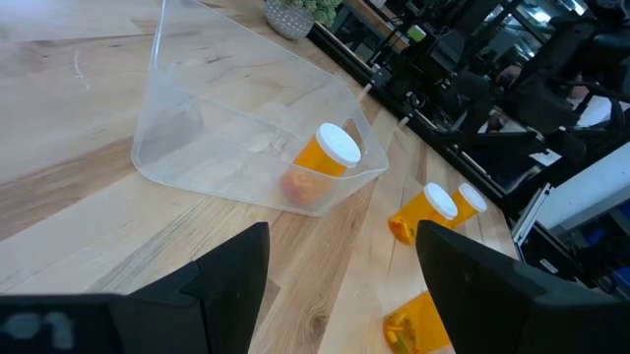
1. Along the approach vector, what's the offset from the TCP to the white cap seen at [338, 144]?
Something like 17.1cm.
